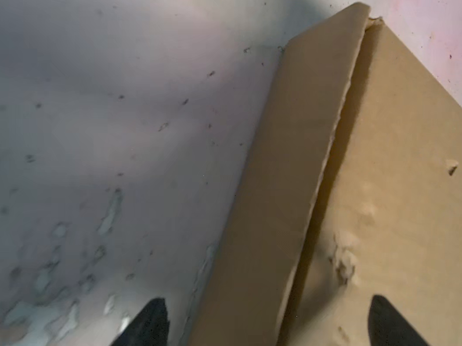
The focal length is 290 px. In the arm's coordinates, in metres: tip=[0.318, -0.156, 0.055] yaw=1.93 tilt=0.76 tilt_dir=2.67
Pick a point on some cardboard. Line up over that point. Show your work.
Cardboard: at (383, 200)
Spot straight below the gripper: (257, 308)
Offset right in the picture: about 0.054 m
Offset up in the picture: about 0.029 m
Picture right, in the arm's axes = (cos(yaw), sin(yaw)) = (cos(1.93), sin(1.93)) = (-0.352, 0.936)
Picture up, in the arm's axes = (-sin(yaw), cos(yaw)) = (-0.936, -0.352)
Move = offset right * picture right + offset up * picture up = 0.054 * (-0.352, 0.936) + 0.029 * (-0.936, -0.352) = (-0.046, 0.040) m
Target = tip + move = (0.318, -0.156) + (-0.046, 0.040) = (0.272, -0.116) m
Distance to move = sqrt((-0.046)^2 + 0.040^2) = 0.061 m
Lined up before moving (within 0.02 m)? 0.061 >= 0.02, so no
